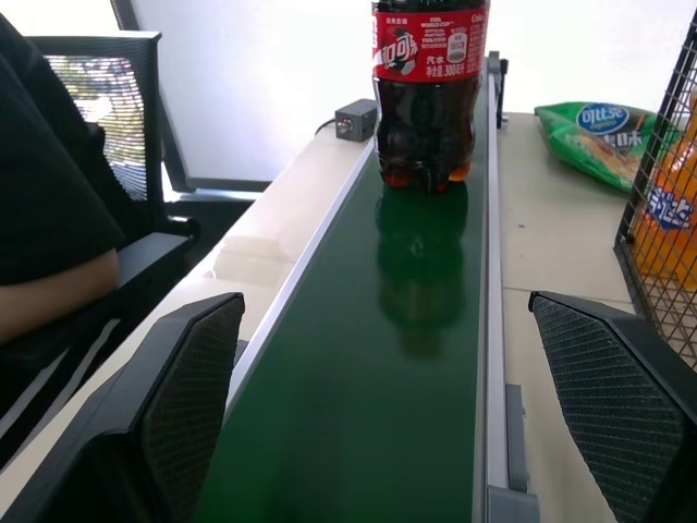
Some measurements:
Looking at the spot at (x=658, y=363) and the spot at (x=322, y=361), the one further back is the spot at (x=322, y=361).
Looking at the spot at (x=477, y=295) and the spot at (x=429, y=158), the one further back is the spot at (x=429, y=158).
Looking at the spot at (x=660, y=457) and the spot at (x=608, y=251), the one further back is the spot at (x=608, y=251).
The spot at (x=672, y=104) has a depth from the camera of 25.1 centimetres.
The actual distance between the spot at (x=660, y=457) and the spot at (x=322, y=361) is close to 10.7 centimetres.
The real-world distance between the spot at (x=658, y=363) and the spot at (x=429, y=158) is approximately 19.4 centimetres.
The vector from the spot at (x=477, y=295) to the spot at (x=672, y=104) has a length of 19.2 centimetres.
